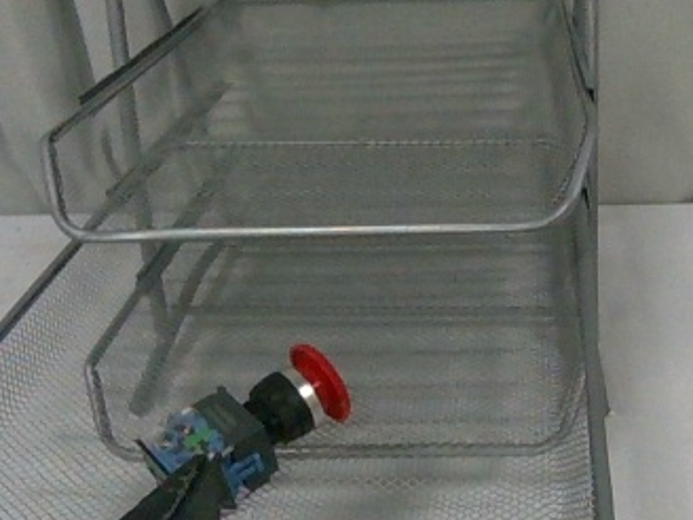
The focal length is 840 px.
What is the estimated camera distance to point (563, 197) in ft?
1.141

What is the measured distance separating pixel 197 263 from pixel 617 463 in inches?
13.29

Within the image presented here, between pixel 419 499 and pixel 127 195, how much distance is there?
0.218m

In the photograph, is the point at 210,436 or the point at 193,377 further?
the point at 193,377

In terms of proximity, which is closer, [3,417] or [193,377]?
[3,417]

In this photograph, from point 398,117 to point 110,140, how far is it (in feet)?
0.823

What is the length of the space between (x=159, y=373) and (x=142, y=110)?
161 millimetres

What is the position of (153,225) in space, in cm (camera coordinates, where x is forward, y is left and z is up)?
(50.1, 10.8, 2.0)

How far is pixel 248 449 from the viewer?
32.3cm

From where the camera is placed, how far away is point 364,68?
0.635 m

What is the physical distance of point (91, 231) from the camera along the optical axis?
0.390 meters

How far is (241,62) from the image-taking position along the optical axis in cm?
64.6

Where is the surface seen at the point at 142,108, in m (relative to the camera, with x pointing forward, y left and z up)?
(0.518, 0.118, 0.089)

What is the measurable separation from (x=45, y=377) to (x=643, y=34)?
460mm

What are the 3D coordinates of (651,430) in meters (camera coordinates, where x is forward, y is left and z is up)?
(0.452, -0.171, -0.096)

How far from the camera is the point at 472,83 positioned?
2.082 feet

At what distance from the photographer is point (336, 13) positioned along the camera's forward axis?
2.022ft

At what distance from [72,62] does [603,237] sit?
16.80 inches

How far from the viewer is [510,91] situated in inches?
24.98

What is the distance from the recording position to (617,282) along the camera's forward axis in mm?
582
